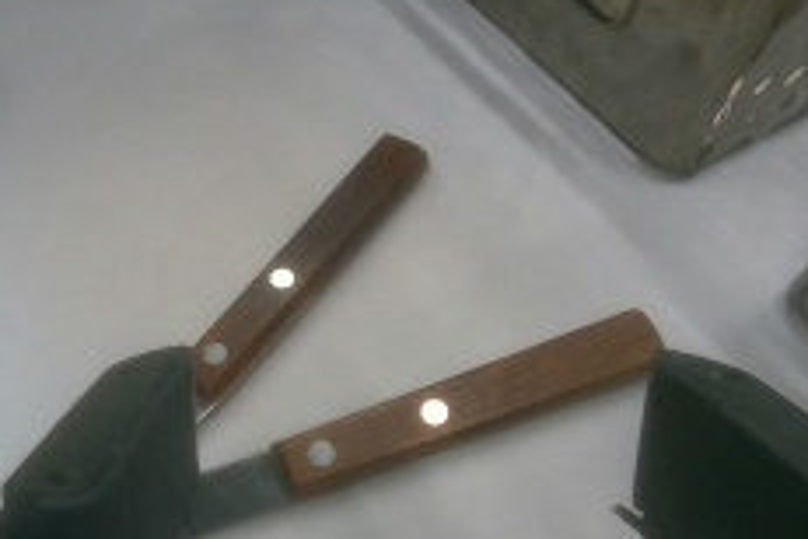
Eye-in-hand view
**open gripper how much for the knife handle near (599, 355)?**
1.3 cm.

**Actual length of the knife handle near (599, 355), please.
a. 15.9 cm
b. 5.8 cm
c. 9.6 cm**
c

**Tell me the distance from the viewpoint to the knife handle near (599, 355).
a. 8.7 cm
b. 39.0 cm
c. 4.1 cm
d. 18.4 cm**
d

